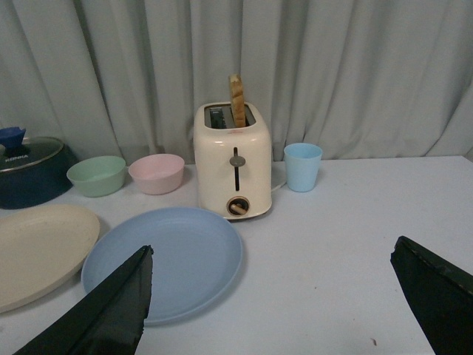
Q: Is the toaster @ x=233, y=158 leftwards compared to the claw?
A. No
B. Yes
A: B
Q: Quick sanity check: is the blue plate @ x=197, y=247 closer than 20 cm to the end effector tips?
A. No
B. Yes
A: A
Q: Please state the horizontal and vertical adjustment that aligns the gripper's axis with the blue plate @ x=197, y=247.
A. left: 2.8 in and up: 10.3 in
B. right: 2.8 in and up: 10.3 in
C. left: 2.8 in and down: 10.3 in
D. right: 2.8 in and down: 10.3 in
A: C
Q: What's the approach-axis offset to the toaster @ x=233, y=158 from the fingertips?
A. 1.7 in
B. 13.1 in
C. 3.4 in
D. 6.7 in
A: B
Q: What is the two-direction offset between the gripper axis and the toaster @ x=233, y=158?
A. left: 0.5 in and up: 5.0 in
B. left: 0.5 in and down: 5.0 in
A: B
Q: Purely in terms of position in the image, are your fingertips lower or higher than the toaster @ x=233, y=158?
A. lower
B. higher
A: A
